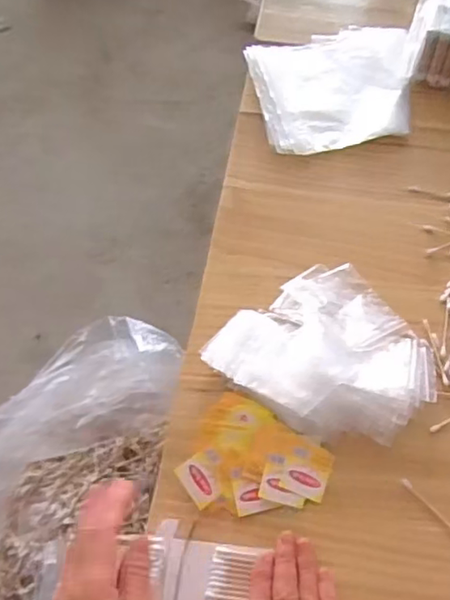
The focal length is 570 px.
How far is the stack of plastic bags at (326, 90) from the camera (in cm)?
70.3
